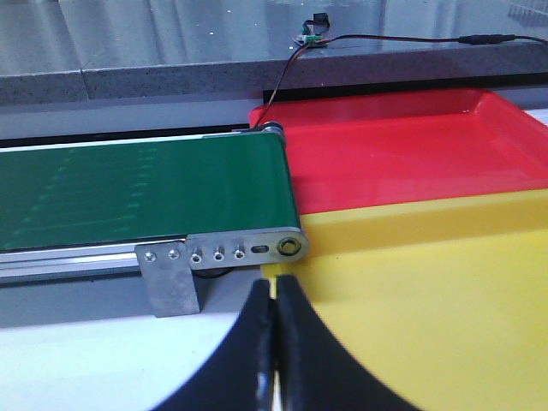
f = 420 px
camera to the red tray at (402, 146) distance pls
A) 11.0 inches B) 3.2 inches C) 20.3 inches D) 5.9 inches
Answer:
C
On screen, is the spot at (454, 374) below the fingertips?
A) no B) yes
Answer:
B
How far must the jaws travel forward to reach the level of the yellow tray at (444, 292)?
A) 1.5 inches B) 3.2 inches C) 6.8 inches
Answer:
C
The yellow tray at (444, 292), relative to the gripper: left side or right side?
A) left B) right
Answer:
B
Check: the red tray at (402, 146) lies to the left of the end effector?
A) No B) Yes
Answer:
A
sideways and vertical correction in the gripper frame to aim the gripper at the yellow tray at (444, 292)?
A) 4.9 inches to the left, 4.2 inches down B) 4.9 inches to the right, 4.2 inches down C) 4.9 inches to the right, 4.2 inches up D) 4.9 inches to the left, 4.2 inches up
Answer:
B
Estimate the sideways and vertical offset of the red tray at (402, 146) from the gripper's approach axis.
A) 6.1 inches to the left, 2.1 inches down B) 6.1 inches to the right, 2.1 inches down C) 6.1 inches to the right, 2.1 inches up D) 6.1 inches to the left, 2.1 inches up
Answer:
B
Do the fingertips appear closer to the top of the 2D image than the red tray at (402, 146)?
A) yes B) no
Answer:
B
